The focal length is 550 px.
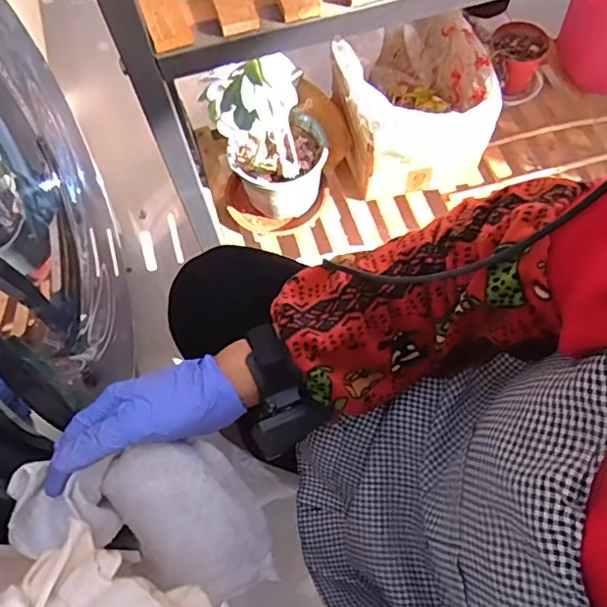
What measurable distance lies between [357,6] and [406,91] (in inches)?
22.89

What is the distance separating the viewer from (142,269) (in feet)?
3.54

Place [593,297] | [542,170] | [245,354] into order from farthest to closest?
[542,170] > [245,354] > [593,297]

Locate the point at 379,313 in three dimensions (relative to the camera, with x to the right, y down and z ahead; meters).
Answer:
(0.057, 0.007, 0.406)

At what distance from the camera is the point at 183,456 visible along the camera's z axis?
430mm

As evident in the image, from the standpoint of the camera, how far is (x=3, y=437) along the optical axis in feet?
1.48

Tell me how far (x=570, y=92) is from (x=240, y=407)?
0.96 m

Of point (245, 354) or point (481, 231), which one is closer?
point (481, 231)

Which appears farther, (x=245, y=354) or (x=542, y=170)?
(x=542, y=170)

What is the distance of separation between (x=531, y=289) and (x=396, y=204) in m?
0.64

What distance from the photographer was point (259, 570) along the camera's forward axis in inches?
18.13

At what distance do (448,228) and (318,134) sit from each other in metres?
0.54

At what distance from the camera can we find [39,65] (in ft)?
2.28

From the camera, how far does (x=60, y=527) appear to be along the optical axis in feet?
1.37

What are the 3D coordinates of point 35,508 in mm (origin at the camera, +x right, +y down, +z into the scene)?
(-209, 160, 427)

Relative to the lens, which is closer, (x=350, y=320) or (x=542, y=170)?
(x=350, y=320)

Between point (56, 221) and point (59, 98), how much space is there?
15.9cm

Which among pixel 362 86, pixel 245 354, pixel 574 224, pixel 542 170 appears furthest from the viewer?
pixel 542 170

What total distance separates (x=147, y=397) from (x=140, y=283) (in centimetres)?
70.1

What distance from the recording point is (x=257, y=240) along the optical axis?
0.94m

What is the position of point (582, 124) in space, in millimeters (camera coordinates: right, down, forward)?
(504, -323, 994)

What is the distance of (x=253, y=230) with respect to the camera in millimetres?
939

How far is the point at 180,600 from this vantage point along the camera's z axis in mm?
352
